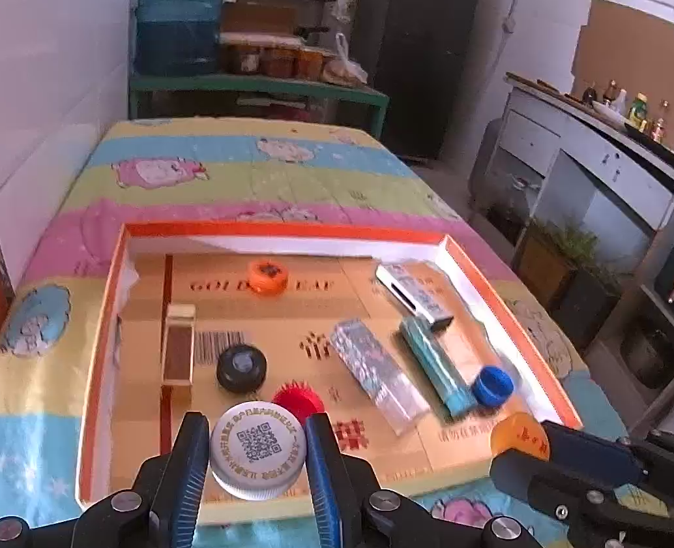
Q: What's the distance to the point at [349, 400] from the camera position?
A: 0.240 m
Q: If I drew a straight line from the point at [467, 170] to the point at [508, 208], how long would it be?
A: 0.852 m
Q: What distance is the point at [542, 445] from the camera at?
A: 0.152 m
Q: Based on this photo, what's the distance between the point at [349, 400] and the point at [379, 526]?
A: 0.171 m
Q: the depth at the point at [480, 221]?
A: 1.765 m
Q: What is the depth value of the point at [425, 316]?
A: 0.312 m
Q: distance from camera to the point at [379, 526]?
A: 0.071 m
